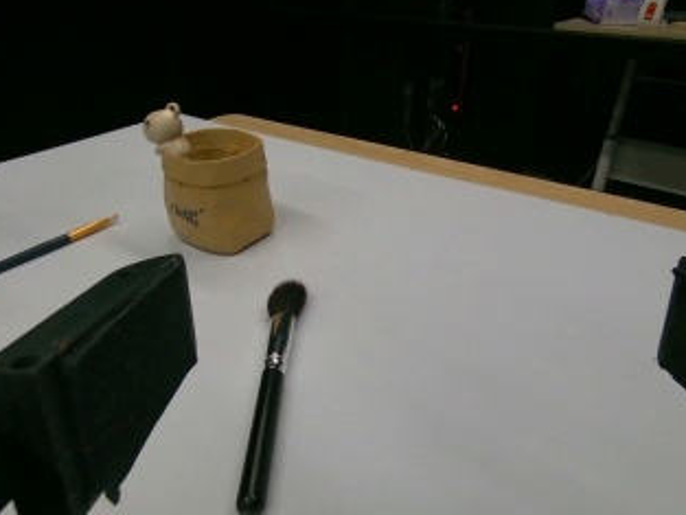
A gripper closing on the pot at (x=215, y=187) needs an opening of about eight centimetres.
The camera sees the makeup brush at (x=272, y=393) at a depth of twenty-three centimetres.
